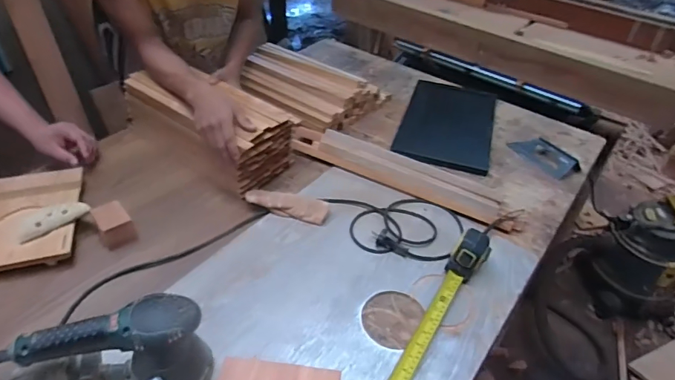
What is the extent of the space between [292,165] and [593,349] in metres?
1.353

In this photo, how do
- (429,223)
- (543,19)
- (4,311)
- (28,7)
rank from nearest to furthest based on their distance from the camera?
(4,311) → (429,223) → (28,7) → (543,19)

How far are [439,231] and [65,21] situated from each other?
1.715m

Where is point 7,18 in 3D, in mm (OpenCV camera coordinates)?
(-1197, -623, 1645)

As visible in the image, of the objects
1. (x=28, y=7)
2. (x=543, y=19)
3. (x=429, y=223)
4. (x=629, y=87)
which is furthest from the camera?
(x=543, y=19)

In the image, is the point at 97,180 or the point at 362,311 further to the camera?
the point at 97,180

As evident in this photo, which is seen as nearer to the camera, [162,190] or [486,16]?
[162,190]

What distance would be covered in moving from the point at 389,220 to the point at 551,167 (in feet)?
1.546

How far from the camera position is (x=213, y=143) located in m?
0.885

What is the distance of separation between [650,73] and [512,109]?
629 millimetres

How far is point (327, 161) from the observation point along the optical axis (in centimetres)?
108.1

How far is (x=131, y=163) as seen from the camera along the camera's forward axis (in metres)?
1.039

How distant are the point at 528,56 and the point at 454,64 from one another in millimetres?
249

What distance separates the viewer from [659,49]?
157.0cm

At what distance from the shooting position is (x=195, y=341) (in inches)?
25.26

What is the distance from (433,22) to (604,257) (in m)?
1.136

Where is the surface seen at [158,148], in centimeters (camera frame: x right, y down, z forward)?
(-42.2, -9.9, 107.2)

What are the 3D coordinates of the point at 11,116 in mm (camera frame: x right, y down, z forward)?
(-710, -161, 990)

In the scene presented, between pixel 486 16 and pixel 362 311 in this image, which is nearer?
pixel 362 311

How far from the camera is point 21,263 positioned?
31.51 inches

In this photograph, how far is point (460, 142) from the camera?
1173 mm

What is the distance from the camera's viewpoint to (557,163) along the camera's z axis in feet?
3.649

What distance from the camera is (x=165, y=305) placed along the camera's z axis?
1.940ft
